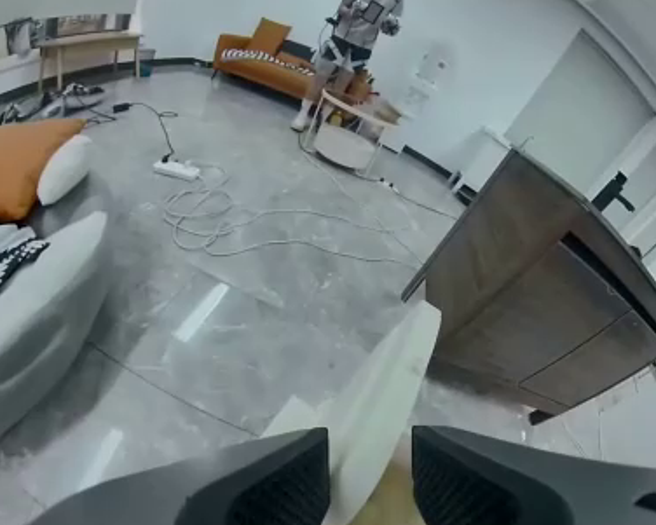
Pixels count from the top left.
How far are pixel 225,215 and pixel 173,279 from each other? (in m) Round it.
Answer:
0.4m
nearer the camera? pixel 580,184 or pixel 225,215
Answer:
pixel 225,215
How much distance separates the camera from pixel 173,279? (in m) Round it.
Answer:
0.8m
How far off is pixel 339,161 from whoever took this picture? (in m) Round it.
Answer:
1.9m
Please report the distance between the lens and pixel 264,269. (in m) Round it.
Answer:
1.0m
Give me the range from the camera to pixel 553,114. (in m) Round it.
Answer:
2.3m
